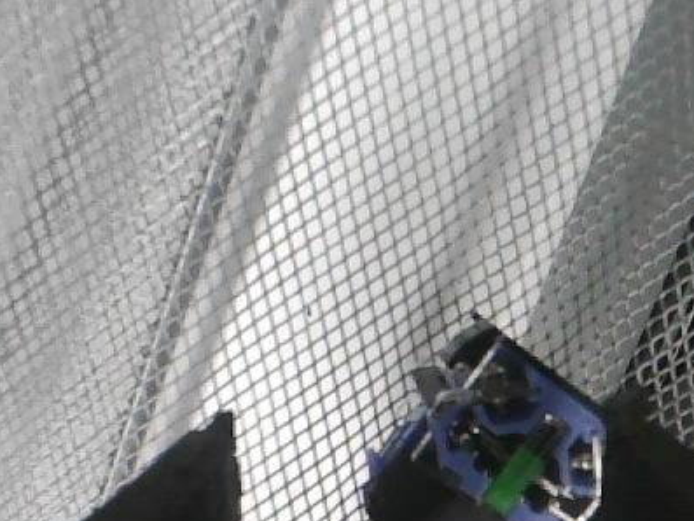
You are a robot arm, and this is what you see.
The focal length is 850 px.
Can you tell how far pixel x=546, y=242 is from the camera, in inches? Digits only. 10.0
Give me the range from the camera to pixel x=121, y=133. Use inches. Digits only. 10.2
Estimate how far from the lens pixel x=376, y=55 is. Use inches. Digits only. 10.0
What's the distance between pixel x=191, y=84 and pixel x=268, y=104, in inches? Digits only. 0.9
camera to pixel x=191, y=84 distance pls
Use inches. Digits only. 10.2
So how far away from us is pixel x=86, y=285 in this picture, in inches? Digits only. 10.5
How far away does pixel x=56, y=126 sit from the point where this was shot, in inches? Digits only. 10.1
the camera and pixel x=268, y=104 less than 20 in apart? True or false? true
